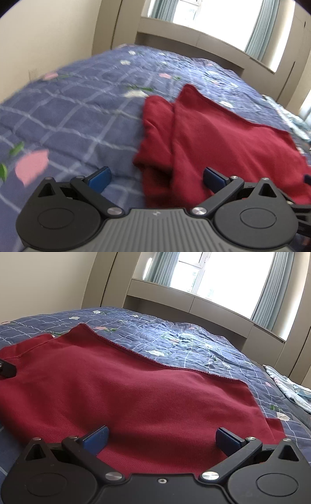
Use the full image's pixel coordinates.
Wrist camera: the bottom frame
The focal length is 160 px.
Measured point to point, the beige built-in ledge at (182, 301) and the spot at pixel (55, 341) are 153.3 cm apart.
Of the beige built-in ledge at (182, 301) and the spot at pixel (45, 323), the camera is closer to the spot at pixel (45, 323).
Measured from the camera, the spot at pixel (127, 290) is 158.3 cm away.
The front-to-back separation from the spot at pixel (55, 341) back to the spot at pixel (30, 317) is 18.5 cm.
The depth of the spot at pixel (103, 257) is 145.3 cm.
